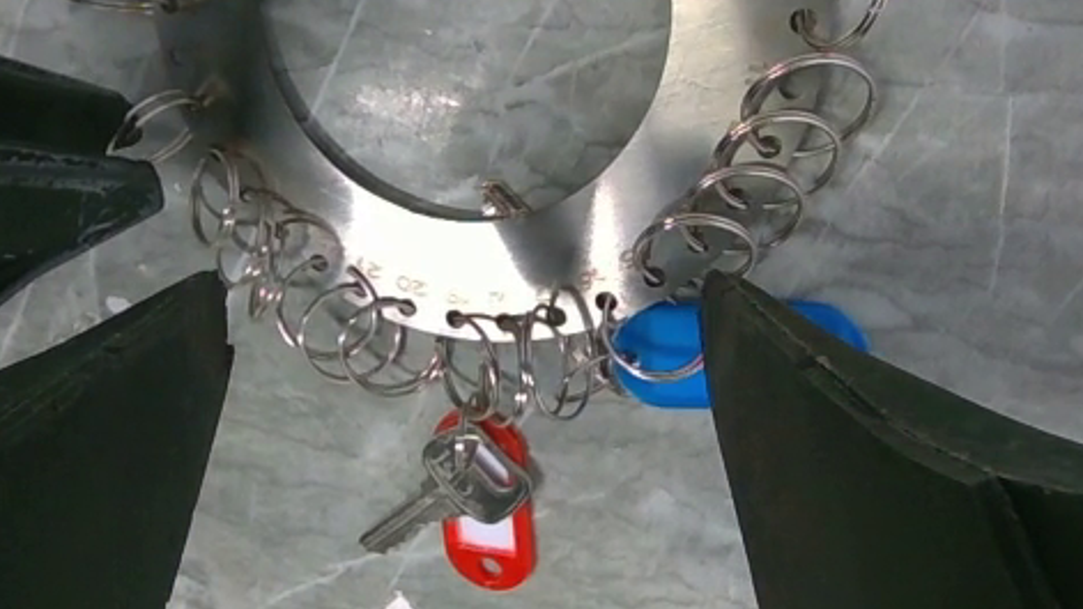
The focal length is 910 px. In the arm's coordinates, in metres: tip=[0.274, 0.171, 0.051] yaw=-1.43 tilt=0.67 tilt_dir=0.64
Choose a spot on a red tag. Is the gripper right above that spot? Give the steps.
Red tag: at (493, 554)
Going straight down, the gripper lands at: (538, 217)
Gap right in the image ≈ -0.009 m
Gap up in the image ≈ -0.087 m
Image right, in the arm's axes = (cos(yaw), sin(yaw)) = (cos(-1.43), sin(-1.43)) = (0.140, -0.990)
Image up, in the arm's axes = (-sin(yaw), cos(yaw)) = (0.990, 0.140)
Move = gap right × image right + gap up × image up = -0.009 × (0.140, -0.990) + (-0.087) × (0.990, 0.140) = (-0.087, -0.003) m
Target = tip + move = (0.274, 0.171) + (-0.087, -0.003) = (0.187, 0.168) m
Distance to move = √((-0.087)² + (-0.003)²) = 0.087 m
Lined up (within 0.02 m)? 0.087 ≥ 0.02, so no
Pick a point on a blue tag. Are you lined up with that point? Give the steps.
Blue tag: at (656, 336)
Going straight down, the gripper lands at: (538, 217)
Gap right in the image ≈ 0.026 m
Gap up in the image ≈ -0.020 m
Image right, in the arm's axes = (cos(yaw), sin(yaw)) = (cos(-1.43), sin(-1.43)) = (0.140, -0.990)
Image up, in the arm's axes = (-sin(yaw), cos(yaw)) = (0.990, 0.140)
Move = gap right × image right + gap up × image up = 0.026 × (0.140, -0.990) + (-0.020) × (0.990, 0.140) = (-0.016, -0.029) m
Target = tip + move = (0.274, 0.171) + (-0.016, -0.029) = (0.258, 0.142) m
Distance to move = √((-0.016)² + (-0.029)²) = 0.033 m
Lined up (within 0.02 m)? 0.033 ≥ 0.02, so no
